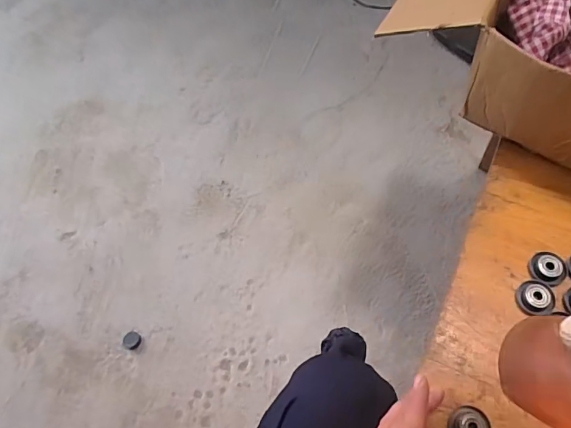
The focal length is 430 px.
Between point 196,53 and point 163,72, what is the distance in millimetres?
113

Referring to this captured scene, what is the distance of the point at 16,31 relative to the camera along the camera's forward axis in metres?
1.353

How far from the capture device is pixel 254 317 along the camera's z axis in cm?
92.8

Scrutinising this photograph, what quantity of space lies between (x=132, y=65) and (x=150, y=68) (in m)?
0.056

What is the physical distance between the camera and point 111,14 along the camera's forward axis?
141.1 cm

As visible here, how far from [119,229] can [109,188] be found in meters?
0.125

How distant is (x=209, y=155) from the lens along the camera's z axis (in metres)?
1.138

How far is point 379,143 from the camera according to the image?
1.125 metres

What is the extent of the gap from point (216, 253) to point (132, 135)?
0.428 m

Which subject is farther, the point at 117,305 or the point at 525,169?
the point at 117,305

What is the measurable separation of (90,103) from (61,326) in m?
0.621

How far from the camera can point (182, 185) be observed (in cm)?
109.0

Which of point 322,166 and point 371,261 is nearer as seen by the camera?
point 371,261

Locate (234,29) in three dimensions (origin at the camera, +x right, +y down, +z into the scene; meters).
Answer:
(-0.155, -0.564, 1.341)

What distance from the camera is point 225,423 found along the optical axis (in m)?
0.841

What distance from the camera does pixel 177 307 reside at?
37.30 inches

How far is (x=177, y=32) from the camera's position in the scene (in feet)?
4.431

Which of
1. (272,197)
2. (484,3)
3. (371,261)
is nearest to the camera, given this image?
(484,3)

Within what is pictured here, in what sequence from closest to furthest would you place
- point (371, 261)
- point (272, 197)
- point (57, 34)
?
point (371, 261), point (272, 197), point (57, 34)

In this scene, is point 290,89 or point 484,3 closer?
point 484,3

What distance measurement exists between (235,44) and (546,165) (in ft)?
3.499

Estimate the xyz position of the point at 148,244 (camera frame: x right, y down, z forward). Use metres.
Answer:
(-0.314, 0.070, 1.023)

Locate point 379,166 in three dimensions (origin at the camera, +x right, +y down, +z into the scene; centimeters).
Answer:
(23.8, -12.0, 108.2)
